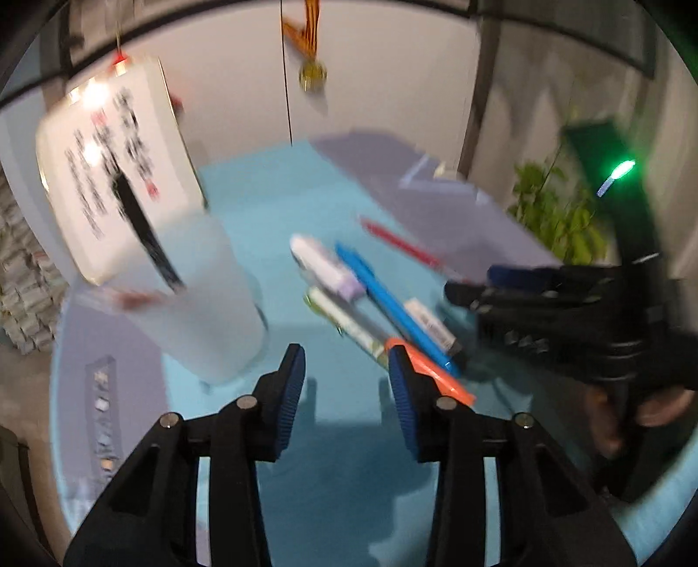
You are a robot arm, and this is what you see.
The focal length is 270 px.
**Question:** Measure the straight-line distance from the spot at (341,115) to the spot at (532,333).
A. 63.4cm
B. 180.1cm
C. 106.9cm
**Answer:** A

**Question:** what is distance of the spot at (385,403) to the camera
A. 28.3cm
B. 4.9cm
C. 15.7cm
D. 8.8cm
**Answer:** C

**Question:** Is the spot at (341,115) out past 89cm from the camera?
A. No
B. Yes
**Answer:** A

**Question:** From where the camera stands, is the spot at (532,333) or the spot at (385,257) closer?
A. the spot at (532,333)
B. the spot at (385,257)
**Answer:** A

